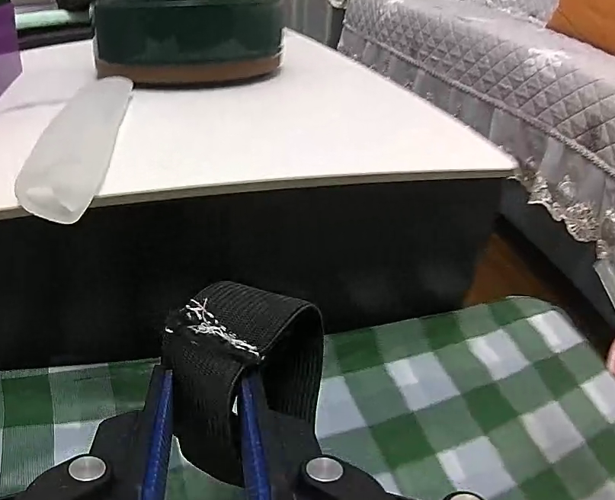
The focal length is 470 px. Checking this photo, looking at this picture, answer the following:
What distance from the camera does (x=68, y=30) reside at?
464 millimetres

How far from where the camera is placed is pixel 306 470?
78 mm

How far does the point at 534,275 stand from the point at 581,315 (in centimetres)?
13.6

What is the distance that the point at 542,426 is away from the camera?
0.720 feet

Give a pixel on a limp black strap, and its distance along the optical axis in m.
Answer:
(246, 360), 0.113 m

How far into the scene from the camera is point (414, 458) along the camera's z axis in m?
0.201

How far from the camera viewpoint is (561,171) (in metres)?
0.753

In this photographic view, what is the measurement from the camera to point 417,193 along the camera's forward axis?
219 mm

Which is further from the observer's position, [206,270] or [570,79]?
[570,79]

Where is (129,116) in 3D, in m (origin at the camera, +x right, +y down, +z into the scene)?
(-0.094, -0.073, 0.235)

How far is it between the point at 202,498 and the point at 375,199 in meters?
0.150

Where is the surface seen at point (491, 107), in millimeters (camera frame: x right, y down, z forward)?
(399, -293, 907)

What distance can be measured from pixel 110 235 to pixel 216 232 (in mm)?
44

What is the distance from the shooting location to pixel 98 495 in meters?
0.068

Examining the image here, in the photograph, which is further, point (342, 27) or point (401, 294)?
point (342, 27)

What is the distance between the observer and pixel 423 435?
21.3 centimetres

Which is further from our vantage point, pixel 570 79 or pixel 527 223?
pixel 527 223

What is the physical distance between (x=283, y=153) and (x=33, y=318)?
138mm
